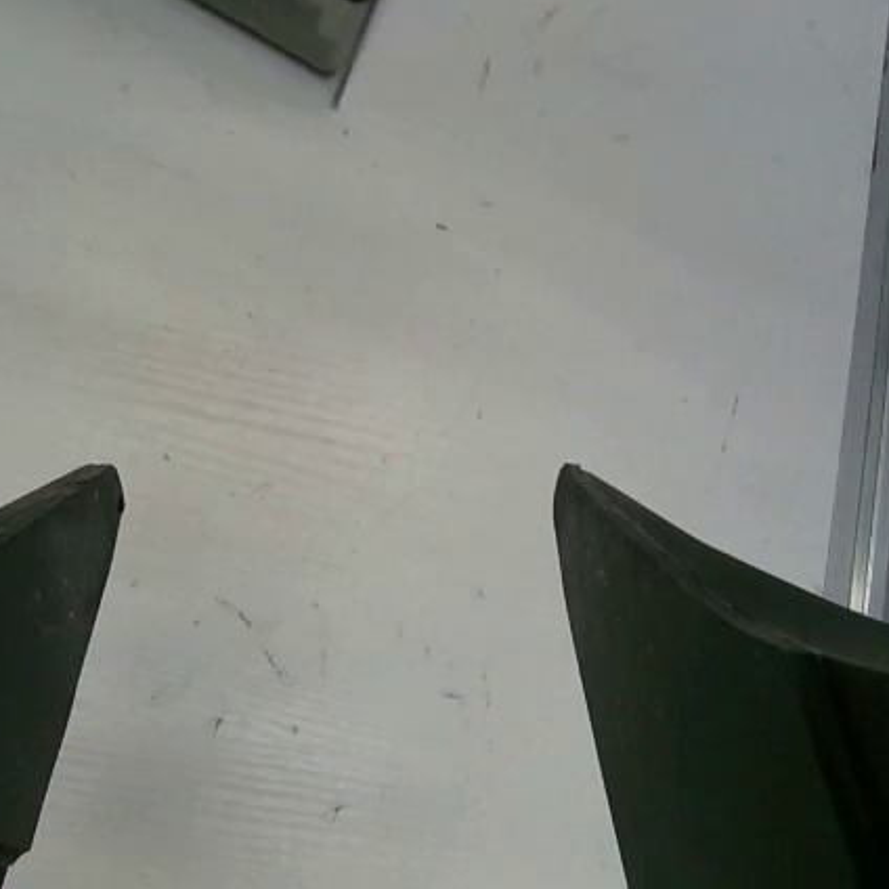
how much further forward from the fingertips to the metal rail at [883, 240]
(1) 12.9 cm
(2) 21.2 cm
2

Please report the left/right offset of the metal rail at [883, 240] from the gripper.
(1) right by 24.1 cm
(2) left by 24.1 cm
1

